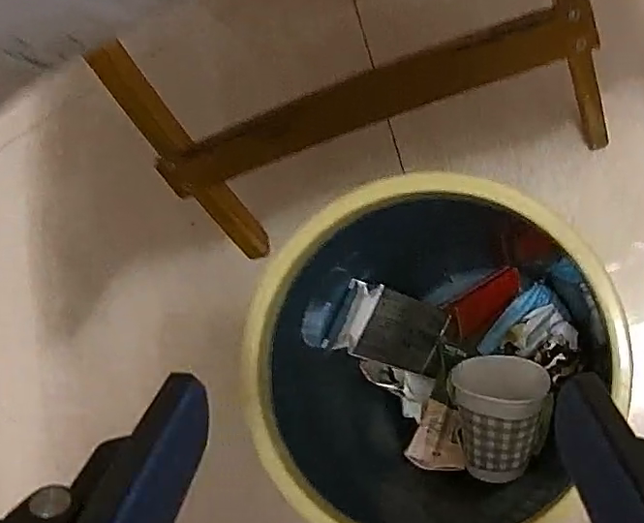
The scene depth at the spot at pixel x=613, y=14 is 54.1 centimetres.
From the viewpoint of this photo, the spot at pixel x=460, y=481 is 45.6 centimetres away.
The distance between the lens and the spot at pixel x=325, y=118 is 49.6 centimetres.
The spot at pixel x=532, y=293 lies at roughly 49.0 centimetres from the camera.
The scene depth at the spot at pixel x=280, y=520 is 61.6 centimetres.
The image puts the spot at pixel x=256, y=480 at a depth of 63.4 centimetres.
